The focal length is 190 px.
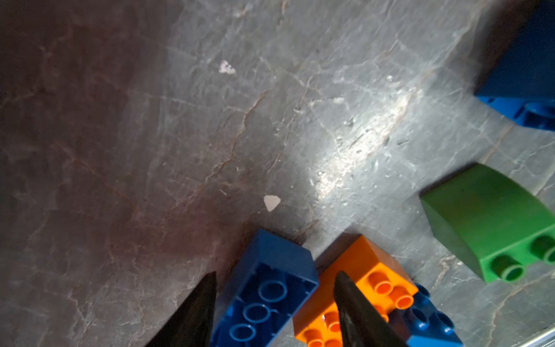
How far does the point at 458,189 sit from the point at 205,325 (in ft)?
0.423

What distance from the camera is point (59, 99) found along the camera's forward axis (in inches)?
3.06

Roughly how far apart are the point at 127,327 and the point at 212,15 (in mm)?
175

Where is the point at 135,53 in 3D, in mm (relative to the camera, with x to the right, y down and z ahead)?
(-53, -42, 73)

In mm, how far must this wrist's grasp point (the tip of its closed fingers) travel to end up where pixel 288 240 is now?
22

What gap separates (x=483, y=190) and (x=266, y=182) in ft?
0.325

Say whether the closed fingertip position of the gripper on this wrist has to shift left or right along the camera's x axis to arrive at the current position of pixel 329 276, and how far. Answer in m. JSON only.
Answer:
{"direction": "right", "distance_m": 0.031}

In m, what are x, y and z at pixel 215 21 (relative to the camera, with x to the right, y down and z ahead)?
(-0.022, -0.051, 0.071)

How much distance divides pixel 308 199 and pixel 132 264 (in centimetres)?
10.3

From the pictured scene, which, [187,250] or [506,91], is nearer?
[506,91]

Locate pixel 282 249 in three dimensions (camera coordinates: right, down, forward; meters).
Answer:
(0.003, 0.036, 0.097)

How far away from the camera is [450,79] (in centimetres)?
8.2

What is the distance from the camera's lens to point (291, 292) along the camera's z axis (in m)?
0.094

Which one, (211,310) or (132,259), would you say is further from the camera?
(132,259)

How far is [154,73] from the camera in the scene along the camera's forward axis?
76 mm

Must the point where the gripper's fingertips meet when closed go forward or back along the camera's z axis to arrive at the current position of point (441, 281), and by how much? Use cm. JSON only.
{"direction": "forward", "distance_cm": 3.3}

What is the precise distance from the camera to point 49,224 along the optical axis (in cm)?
9.8

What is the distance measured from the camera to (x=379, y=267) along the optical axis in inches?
3.62

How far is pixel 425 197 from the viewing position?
100 millimetres

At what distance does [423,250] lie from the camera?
0.116 m

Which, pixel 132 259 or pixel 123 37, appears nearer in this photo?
pixel 123 37

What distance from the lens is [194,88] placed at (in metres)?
0.079

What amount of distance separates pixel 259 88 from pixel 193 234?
77mm

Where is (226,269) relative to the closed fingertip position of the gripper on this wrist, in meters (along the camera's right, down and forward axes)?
(-0.028, 0.002, 0.020)

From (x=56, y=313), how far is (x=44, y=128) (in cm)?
11.3
